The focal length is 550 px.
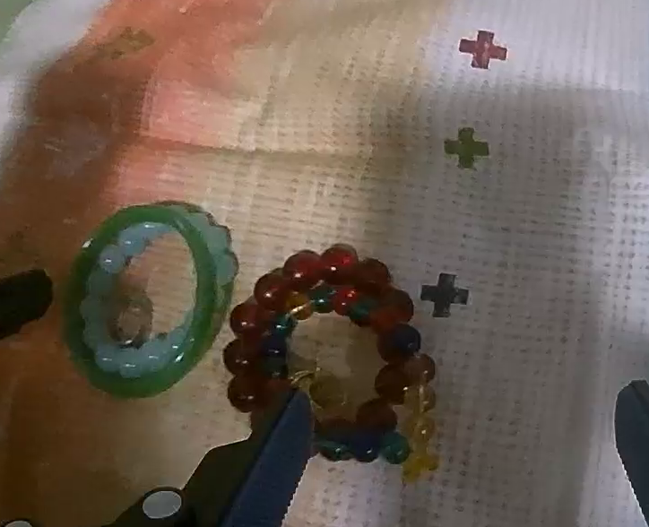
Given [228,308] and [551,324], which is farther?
[228,308]

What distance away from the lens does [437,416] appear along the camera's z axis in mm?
166

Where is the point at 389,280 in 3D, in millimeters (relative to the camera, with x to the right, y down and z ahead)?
(22, 6, 188)

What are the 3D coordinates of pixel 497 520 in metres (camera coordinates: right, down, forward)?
(0.048, 0.078, 0.148)

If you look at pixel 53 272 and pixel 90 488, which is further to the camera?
pixel 53 272

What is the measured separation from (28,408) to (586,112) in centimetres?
25.5

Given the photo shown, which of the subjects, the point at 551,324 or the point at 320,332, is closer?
the point at 551,324

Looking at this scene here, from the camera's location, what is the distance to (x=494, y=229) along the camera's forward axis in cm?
18.4

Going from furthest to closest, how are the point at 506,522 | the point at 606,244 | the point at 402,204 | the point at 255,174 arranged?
the point at 255,174 > the point at 402,204 > the point at 606,244 > the point at 506,522

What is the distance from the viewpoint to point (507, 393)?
163 millimetres

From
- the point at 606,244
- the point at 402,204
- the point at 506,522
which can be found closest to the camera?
the point at 506,522

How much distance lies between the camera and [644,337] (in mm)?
154

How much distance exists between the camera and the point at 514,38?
0.215 m

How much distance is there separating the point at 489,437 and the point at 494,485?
0.60 inches

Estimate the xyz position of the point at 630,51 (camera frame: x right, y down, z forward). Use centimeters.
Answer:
(12.9, -9.5, 20.1)

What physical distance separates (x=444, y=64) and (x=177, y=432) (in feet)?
0.579

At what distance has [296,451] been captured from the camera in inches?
4.38

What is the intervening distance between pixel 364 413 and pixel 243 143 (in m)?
0.120

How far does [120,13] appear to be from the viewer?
0.932ft

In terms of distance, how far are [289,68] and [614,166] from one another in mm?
143

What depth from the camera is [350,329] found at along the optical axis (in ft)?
0.609

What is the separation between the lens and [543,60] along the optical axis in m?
0.207

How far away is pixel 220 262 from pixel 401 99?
0.094 m
